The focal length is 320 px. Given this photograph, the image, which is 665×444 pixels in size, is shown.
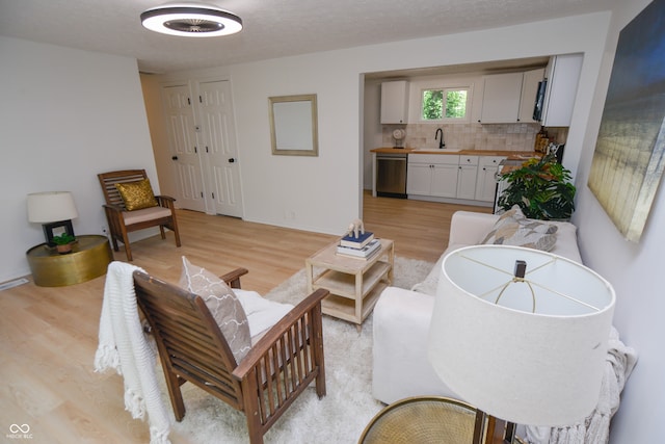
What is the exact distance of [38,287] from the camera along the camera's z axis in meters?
2.98

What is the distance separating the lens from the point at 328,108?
3938mm

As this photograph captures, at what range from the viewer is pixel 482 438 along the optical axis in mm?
820

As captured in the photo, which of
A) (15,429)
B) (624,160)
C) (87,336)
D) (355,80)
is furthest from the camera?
(355,80)

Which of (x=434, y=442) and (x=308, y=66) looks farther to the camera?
(x=308, y=66)

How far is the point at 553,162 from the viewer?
2576 millimetres

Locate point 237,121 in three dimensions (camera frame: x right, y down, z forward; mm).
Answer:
(-1398, -1482, 4656)

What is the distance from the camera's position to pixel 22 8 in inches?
87.2

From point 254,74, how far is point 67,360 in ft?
12.3

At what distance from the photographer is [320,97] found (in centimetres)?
395

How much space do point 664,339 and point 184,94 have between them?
5754 mm

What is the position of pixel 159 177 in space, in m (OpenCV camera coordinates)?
(-3.19, -0.82, 5.84)

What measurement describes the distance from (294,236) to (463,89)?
4.03 m

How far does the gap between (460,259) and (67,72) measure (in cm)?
435

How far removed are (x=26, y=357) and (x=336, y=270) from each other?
2.13 metres

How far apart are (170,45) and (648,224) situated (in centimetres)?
393

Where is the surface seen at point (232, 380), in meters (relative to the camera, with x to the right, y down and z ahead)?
(-0.38, 0.60, 1.21)

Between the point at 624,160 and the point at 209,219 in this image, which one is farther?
the point at 209,219

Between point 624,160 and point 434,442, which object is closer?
point 434,442

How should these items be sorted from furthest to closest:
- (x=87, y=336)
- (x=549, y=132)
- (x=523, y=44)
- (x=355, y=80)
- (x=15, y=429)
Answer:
1. (x=549, y=132)
2. (x=355, y=80)
3. (x=523, y=44)
4. (x=87, y=336)
5. (x=15, y=429)

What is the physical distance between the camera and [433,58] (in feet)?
10.6

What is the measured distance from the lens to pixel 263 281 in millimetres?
3016

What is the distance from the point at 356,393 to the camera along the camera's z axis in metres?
1.75
